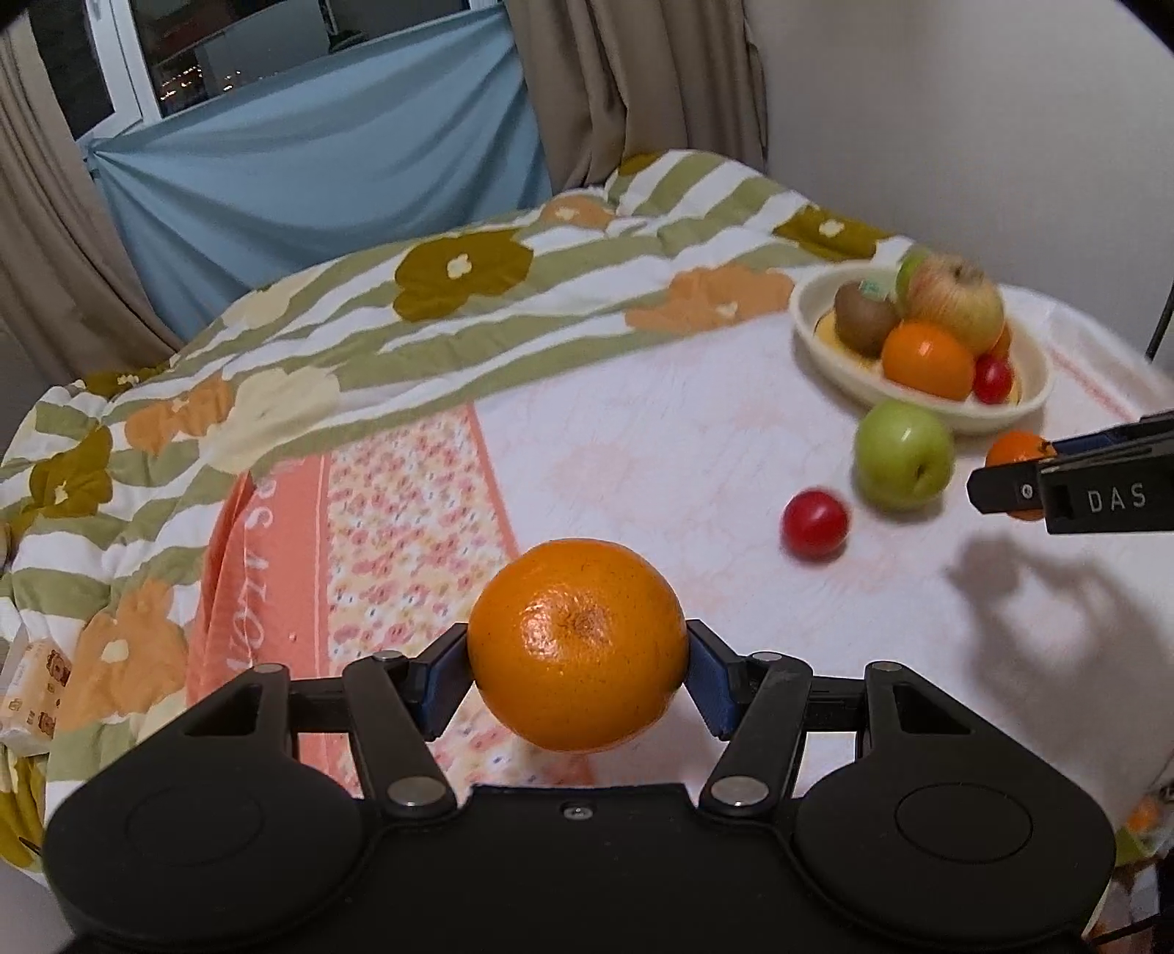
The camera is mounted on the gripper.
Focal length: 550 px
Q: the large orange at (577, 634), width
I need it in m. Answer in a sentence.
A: The large orange at (577, 634) is approximately 0.05 metres in width.
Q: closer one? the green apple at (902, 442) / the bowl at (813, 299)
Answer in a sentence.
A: Out of the green apple at (902, 442) and the bowl at (813, 299), closest to the camera is the green apple.
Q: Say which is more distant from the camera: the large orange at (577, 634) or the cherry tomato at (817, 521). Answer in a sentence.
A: Ranking the large orange at (577, 634) and the cherry tomato at (817, 521) by depth, the farther comes out as the cherry tomato.
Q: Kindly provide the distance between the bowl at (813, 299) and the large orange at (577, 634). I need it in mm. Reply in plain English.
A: Straight-line distance, the bowl at (813, 299) to the large orange at (577, 634): 344 millimetres.
